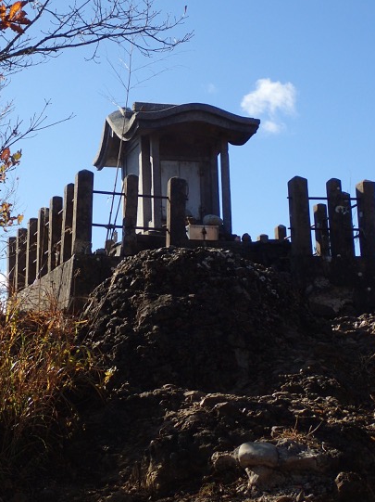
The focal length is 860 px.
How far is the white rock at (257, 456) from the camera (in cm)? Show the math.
Opposite edges: (236, 455), (278, 455)
Physical size ~ 20.2 cm
Size in pixels = 278 - 236 = 42 px
Distance = focal length * physical size / size in pixels = 860 * 20.2 / 42 = 413.6 cm
